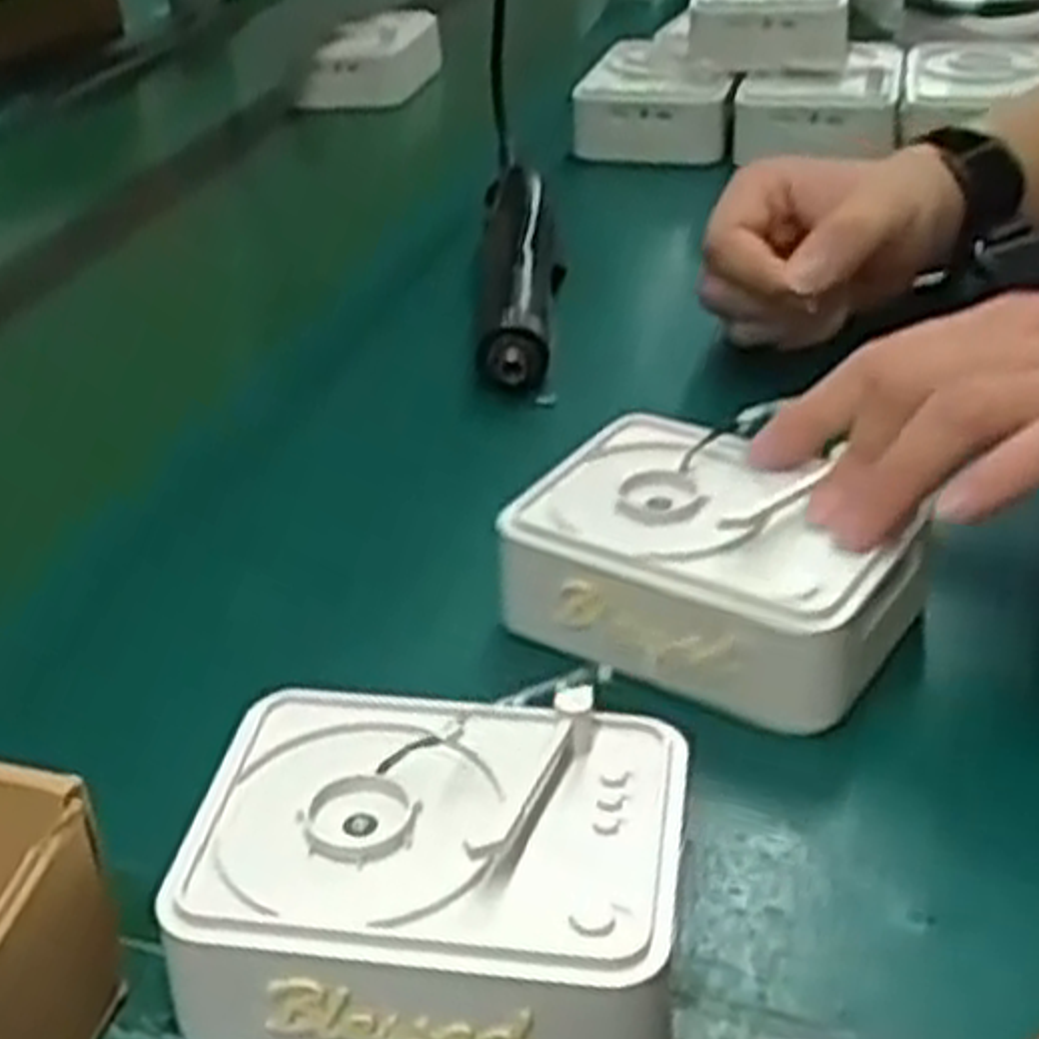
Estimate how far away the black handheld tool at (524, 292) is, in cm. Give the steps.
Opposite edges: (526, 164), (512, 394)
Physical size parallel to the image plane ≈ 11.7 cm
Size in pixels = √((526 - 512)² + (394 - 164)²) = 230 px
Focal length ≈ 1500 px
Distance from the camera = focal length × physical size / size in pixels = 1500 × 11.7 / 230 = 76.3 cm
